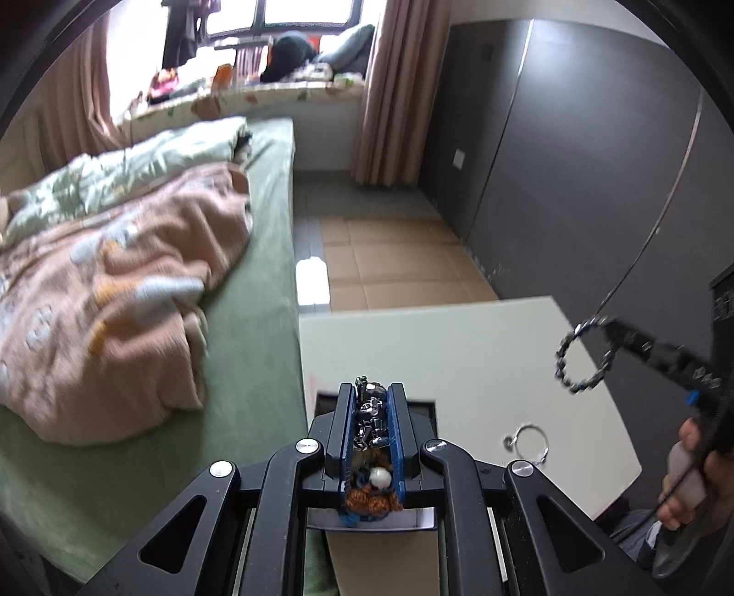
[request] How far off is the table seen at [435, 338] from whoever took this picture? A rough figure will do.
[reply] 36 cm
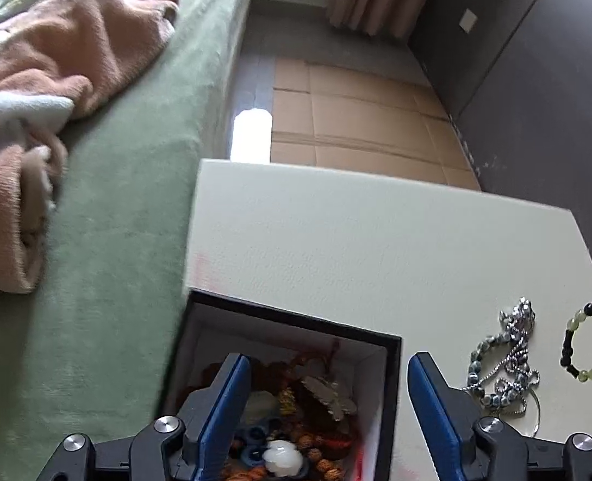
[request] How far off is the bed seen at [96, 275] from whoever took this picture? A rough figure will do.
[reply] 20 cm
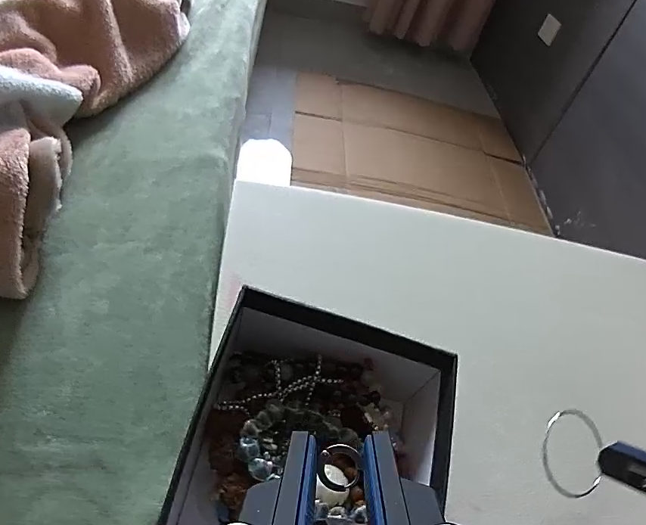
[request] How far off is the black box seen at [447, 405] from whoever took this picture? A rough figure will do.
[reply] 19 cm
